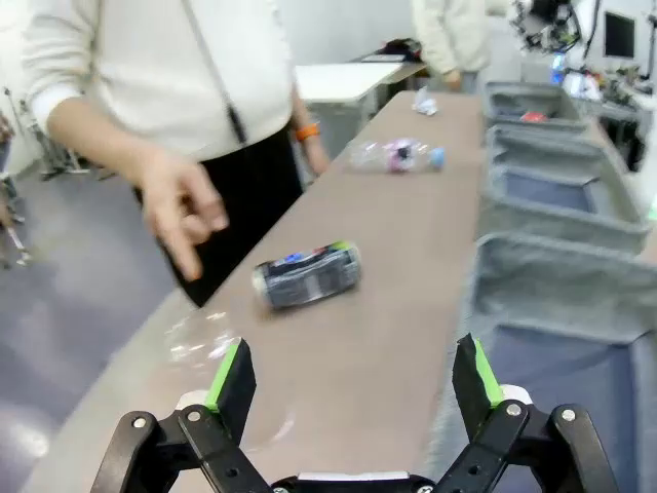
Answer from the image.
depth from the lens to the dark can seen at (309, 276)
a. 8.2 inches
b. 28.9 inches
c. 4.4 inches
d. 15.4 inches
d
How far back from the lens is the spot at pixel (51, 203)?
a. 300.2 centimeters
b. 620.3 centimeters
a
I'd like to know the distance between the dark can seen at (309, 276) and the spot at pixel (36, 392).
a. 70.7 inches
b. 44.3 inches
a
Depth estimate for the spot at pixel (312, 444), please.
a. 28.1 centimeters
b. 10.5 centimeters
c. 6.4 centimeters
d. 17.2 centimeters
a
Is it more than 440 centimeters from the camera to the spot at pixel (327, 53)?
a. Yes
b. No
b
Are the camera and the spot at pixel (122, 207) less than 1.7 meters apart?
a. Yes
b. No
b
